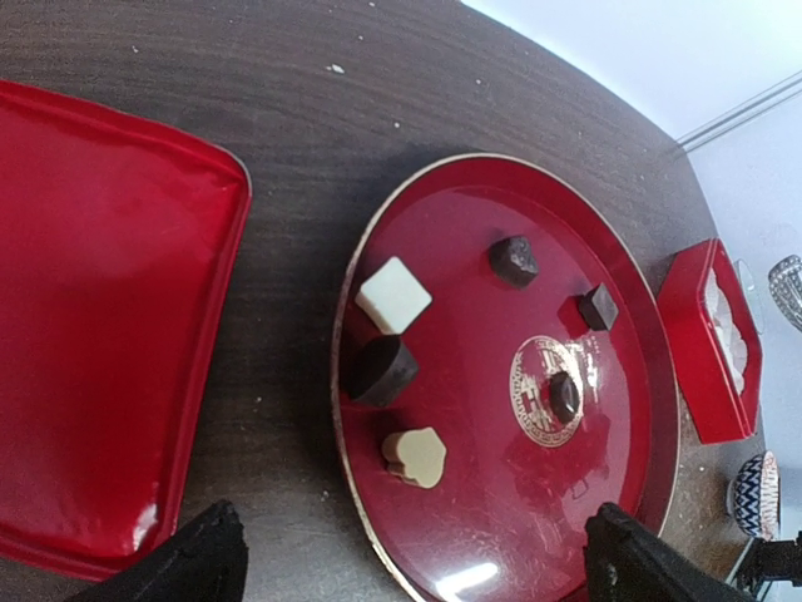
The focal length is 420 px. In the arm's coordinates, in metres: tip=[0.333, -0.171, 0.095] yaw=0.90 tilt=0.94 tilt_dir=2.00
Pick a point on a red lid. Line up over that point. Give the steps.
Red lid: at (496, 533)
Where the gripper would land: (308, 504)
Error right in the picture ≈ 0.104 m
Error up in the picture ≈ -0.020 m
Picture right, in the arm's axes = (cos(yaw), sin(yaw)) = (cos(0.90), sin(0.90)) = (0.622, 0.783)
Picture up, in the arm's axes = (-sin(yaw), cos(yaw)) = (-0.783, 0.622)
Move = error right · picture right + error up · picture up = 0.104 · (0.622, 0.783) + (-0.020) · (-0.783, 0.622) = (0.080, 0.069) m
New position = tip + move = (0.333, -0.171) + (0.080, 0.069) = (0.413, -0.102) m
Length of the move = √(0.080² + 0.069²) = 0.106 m
Lined up to begin with (within 0.02 m)? 0.106 ≥ 0.02, so no
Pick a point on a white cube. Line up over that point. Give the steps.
White cube: at (391, 297)
Where the gripper would land: (308, 504)
Error right in the picture ≈ 0.024 m
Error up in the picture ≈ 0.090 m
Picture right, in the arm's axes = (cos(yaw), sin(yaw)) = (cos(0.90), sin(0.90)) = (0.622, 0.783)
Picture up, in the arm's axes = (-sin(yaw), cos(yaw)) = (-0.783, 0.622)
Move = error right · picture right + error up · picture up = 0.024 · (0.622, 0.783) + 0.090 · (-0.783, 0.622) = (-0.056, 0.075) m
New position = tip + move = (0.333, -0.171) + (-0.056, 0.075) = (0.277, -0.096) m
Length of the move = √((-0.056)² + 0.075²) = 0.094 m
Lined up to begin with (within 0.02 m)? 0.094 ≥ 0.02, so no
